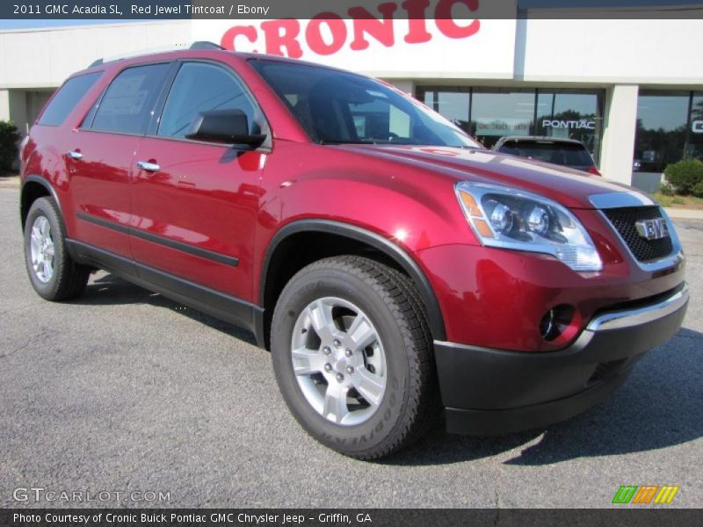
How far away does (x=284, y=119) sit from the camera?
2895 mm

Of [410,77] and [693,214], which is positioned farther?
[410,77]

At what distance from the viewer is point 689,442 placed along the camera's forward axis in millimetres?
2748

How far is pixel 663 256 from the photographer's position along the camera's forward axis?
8.30 feet

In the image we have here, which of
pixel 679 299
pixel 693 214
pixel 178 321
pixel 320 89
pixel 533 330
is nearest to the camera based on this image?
pixel 533 330

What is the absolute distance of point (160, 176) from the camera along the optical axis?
11.0 feet

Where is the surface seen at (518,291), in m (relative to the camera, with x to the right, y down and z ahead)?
(0.59, 0.10, 2.02)

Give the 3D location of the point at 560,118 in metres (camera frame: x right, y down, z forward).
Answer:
(6.58, -4.58, 18.19)

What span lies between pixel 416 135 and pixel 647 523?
232cm

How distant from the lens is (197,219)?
312 centimetres

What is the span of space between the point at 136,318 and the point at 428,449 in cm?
270

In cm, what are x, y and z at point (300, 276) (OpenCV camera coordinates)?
(-23, 6, 260)

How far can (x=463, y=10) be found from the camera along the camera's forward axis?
15.9 m

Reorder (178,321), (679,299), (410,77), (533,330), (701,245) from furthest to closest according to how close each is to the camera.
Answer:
(410,77), (701,245), (178,321), (679,299), (533,330)

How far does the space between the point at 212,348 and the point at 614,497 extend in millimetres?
2493

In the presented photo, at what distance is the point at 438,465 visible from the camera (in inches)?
98.2

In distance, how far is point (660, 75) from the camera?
16453 mm

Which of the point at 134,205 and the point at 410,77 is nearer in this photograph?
the point at 134,205

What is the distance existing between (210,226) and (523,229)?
5.45 ft

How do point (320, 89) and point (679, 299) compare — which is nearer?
point (679, 299)

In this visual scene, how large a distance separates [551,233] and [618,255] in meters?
0.31

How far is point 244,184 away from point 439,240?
3.83 feet

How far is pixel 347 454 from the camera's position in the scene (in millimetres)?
2490
